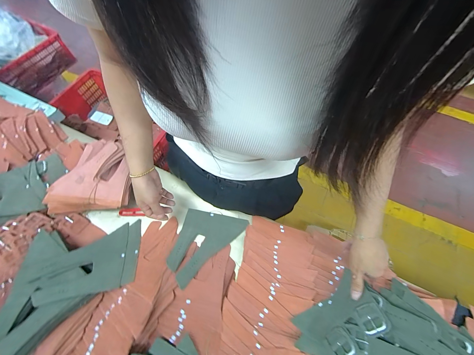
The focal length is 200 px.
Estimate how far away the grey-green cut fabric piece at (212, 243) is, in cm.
52.7
